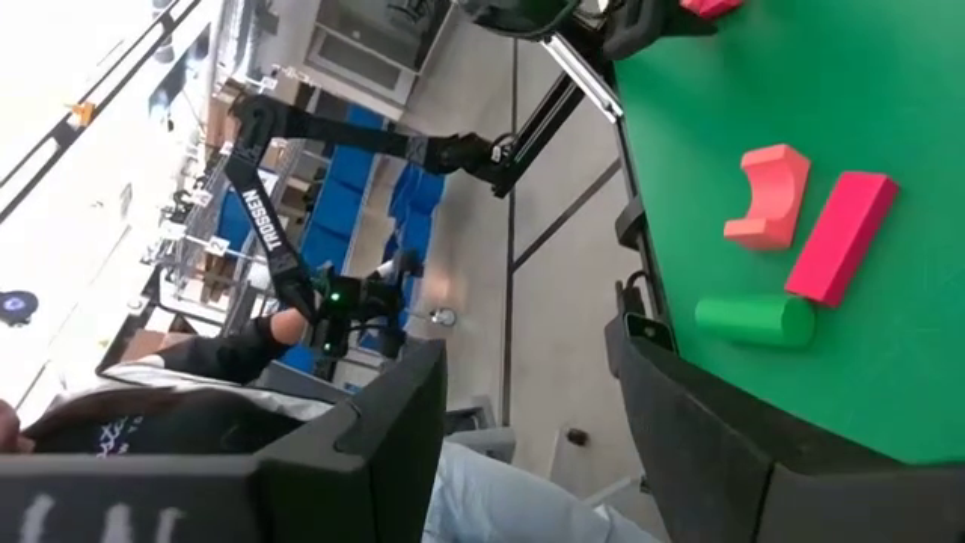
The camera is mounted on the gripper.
1. Which lateral direction should the end effector move to line up with the green block located at <751, 319>?
right
2. vertically in the picture, does the green block located at <751, 319> go down or up to reach the red block located at <863, 195>?
up
3. would moving the red block located at <863, 195> left put more distance between it and the gripper? Return a boolean.
False
